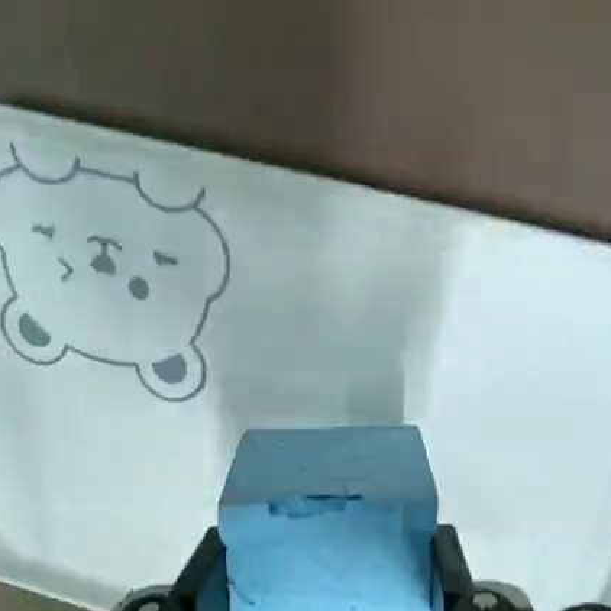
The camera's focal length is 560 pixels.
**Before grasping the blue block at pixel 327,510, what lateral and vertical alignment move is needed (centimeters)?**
left by 0.0 centimetres, up by 2.0 centimetres

